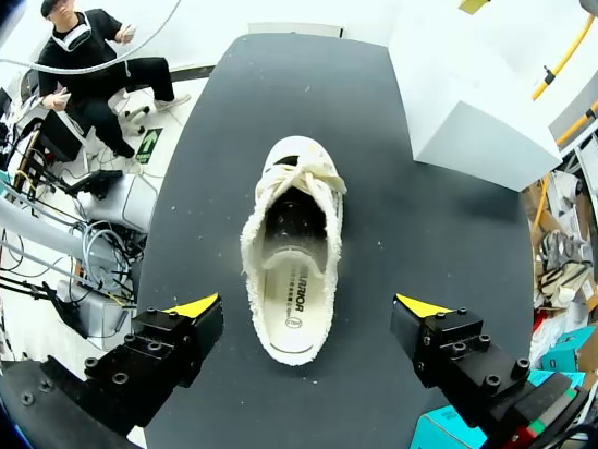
(1) How far off is the spot at pixel [126, 314] from the spot at pixel [242, 161] in inches? Round it. Leave out the unit.
Solution: 37
(2) What's the depth of the spot at pixel [242, 161] in this frame in inches? Round it. Leave out the unit.
Solution: 12
(3) Estimate how far from the lens the spot at pixel [126, 314] is. (Unit: inches) Round it. Leave out the unit.
Solution: 30
(4) how far the spot at pixel [430, 123] from the spot at pixel [315, 317]
(Unit: inches) Round it. Leave out the unit.
Solution: 12
(5) Out of the spot at pixel [283, 227] and the spot at pixel [244, 287], which is closer in?
Solution: spot at pixel [283, 227]
(6) What's the z-distance of the spot at pixel [315, 317] from the camera in inches? Round it. Leave out the unit.
Solution: 9
(7) How far off is the spot at pixel [405, 133] from whoever took this picture in inches? Round it. Leave out the unit.
Solution: 13
(8) What's the camera depth reading for the spot at pixel [430, 123] in inches? Round it. Leave out the unit.
Solution: 10
